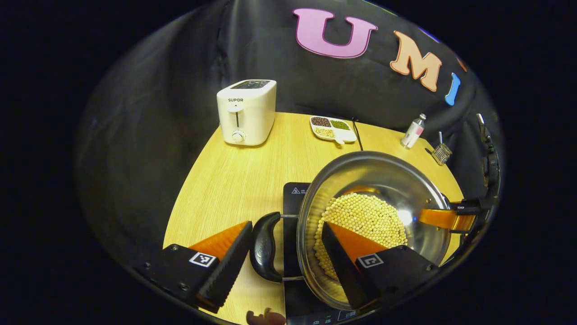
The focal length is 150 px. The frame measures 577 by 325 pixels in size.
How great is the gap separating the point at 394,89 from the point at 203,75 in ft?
2.482

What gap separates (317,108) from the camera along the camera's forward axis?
56.5cm

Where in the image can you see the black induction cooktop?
(292, 198)

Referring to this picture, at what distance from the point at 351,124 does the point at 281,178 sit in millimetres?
400

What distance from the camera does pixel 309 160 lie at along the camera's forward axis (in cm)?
34.8

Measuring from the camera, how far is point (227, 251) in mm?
83

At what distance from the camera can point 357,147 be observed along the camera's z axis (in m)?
0.409

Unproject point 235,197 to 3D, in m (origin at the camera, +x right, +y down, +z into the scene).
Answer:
(-0.103, 0.071, 0.260)

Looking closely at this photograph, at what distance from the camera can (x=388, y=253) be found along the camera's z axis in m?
0.063

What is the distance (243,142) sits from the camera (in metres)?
0.354

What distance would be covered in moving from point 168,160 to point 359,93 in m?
0.735

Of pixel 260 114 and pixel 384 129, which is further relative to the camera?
pixel 384 129

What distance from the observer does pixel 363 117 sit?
0.555 metres

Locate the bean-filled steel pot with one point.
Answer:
(374, 225)

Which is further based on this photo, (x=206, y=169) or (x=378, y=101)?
(x=378, y=101)

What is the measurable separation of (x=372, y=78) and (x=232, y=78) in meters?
0.564

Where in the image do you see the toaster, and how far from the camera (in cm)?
[247, 112], 29.0 cm

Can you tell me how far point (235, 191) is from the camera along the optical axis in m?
0.270

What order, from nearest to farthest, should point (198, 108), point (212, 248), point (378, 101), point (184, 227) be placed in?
point (212, 248)
point (184, 227)
point (198, 108)
point (378, 101)

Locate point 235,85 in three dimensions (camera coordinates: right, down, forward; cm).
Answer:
(-14.1, -24.1, 31.0)
